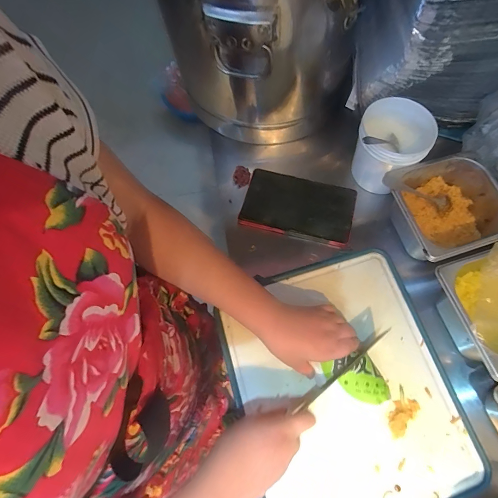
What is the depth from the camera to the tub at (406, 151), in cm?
57.0
